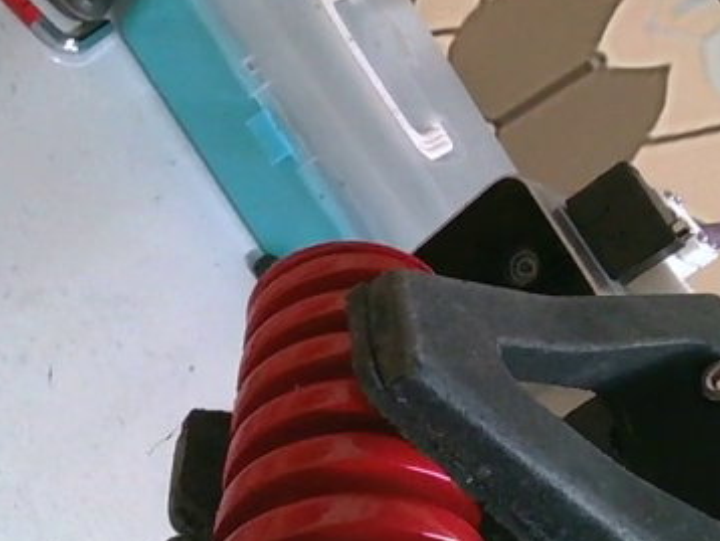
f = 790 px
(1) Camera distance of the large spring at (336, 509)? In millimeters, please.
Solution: about 74mm
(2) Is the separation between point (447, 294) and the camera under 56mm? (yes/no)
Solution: no
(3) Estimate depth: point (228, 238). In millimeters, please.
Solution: about 517mm
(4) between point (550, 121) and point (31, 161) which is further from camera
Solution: point (550, 121)
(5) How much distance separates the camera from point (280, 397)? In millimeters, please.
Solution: about 90mm
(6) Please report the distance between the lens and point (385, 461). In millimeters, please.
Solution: about 80mm
